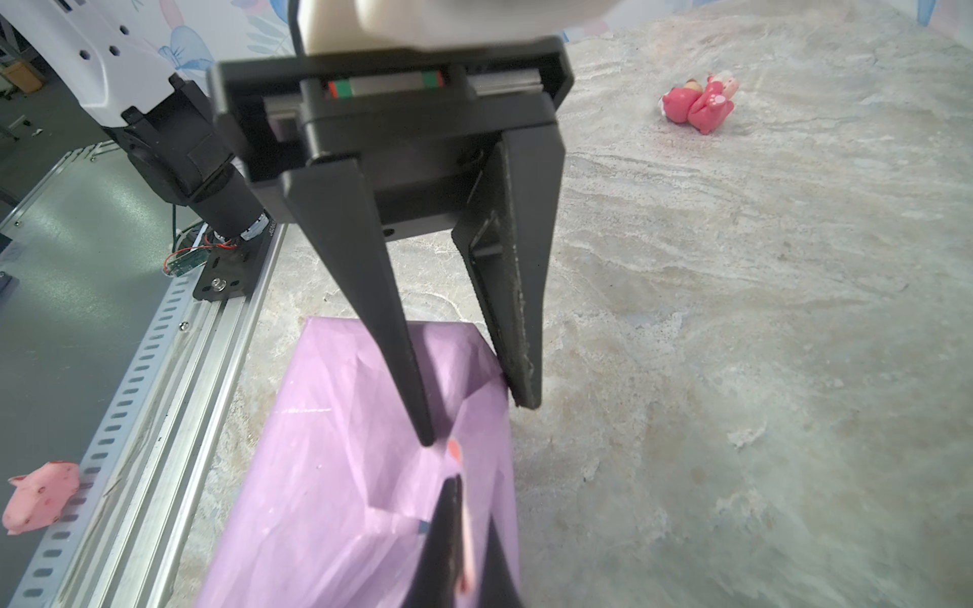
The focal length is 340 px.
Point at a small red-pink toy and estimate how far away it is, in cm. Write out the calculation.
Pixel: (690, 104)
Opposite edges: (688, 81), (720, 124)
Apparent span = sqrt((720 - 688)**2 + (124 - 81)**2) = 54 px
Physical span ~ 4.9 cm
Distance = focal length * physical span / apparent span = 340 * 4.9 / 54 = 30.9 cm
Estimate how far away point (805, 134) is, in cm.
30.8
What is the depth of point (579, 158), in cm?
35.8
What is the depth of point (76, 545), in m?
0.257
